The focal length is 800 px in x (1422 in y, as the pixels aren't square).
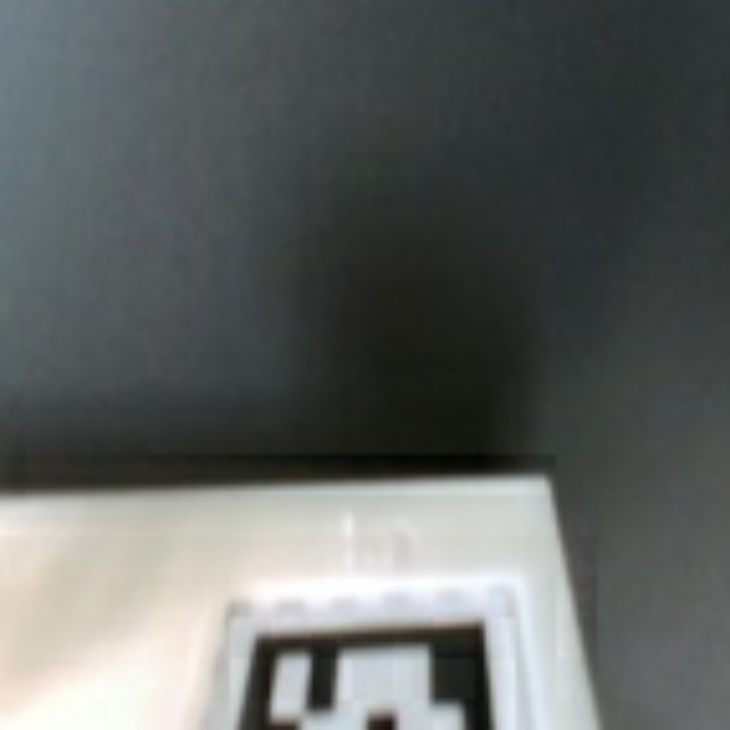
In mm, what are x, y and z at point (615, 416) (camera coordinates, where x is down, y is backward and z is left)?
(4, -100, -32)

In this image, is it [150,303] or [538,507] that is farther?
[150,303]

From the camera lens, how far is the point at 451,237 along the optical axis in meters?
0.098

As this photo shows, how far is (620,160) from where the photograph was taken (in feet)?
0.310

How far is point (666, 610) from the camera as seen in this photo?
0.341 feet

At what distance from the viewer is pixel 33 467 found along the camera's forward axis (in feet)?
0.359

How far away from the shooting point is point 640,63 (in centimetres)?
9.2

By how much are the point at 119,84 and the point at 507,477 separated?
5.4 cm

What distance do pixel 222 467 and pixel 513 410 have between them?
0.124ft

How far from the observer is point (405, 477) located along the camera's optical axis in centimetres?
10.4

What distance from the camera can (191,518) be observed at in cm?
8.6

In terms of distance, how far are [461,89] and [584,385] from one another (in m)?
0.026

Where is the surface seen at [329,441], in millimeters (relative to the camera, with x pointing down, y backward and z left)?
(6, -104, 5)

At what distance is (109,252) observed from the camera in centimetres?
10.3

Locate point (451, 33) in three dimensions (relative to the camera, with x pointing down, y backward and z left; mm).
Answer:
(-22, -94, -10)

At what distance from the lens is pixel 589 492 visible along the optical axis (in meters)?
0.102

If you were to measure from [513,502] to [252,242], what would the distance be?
0.038m

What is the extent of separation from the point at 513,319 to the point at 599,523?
0.020 metres
